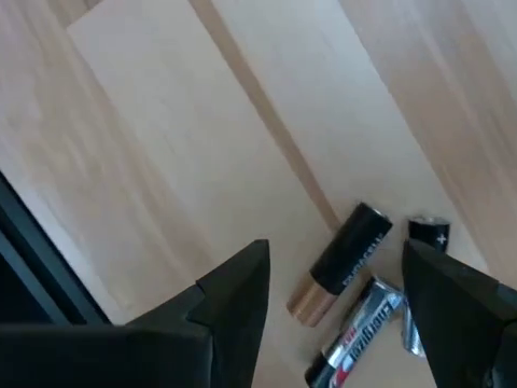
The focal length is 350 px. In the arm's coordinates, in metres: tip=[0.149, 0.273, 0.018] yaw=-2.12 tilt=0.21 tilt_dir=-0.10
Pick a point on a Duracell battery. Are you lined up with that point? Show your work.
Duracell battery: at (365, 227)
Going straight down, the gripper lands at: (336, 239)
Gap right in the image ≈ 0.011 m
Gap up in the image ≈ 0.005 m
Image right, in the arm's axes = (cos(yaw), sin(yaw)) = (cos(-2.12), sin(-2.12)) = (-0.522, -0.853)
Image up, in the arm's axes = (-sin(yaw), cos(yaw)) = (0.853, -0.522)
Move = gap right × image right + gap up × image up = 0.011 × (-0.522, -0.853) + 0.005 × (0.853, -0.522) = (-0.001, -0.012) m
New position = tip + move = (0.149, 0.273) + (-0.001, -0.012) = (0.148, 0.261) m
Distance to move = √((-0.001)² + (-0.012)²) = 0.012 m
Lined up (within 0.02 m)? 0.012 < 0.02, so yes
